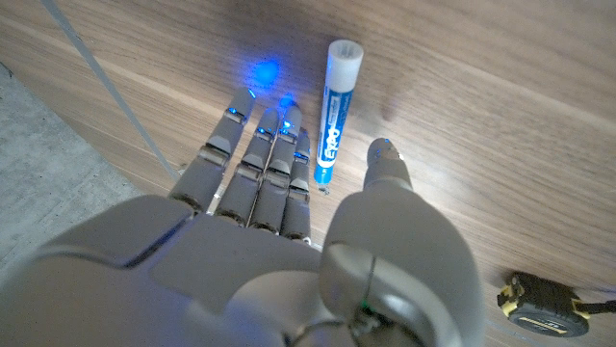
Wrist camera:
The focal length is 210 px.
What distance is the surface at (288, 54) from the camera at? No need to be exact. Spell it out.

fourteen centimetres

How far is the surface at (540, 283) from me, looking through this camera? No need to be exact. Spell it out.

twenty-three centimetres

i need the depth for the surface at (249, 36)
No need to be exact. Spell it out.

fourteen centimetres

Estimate the depth separation of the surface at (517, 272) relative to the surface at (401, 114). No need to be exact. Spell it out.

ten centimetres

distance from camera to the surface at (365, 40)? No need to be exact. Spell it out.

twelve centimetres

Give me the direct distance from the surface at (249, 36) to the surface at (517, 272). No need to be exact. Spell it out.

thirty-five centimetres

What's the distance between the surface at (401, 114) and the surface at (365, 40)? No need to be exact. Spell it out.

five centimetres

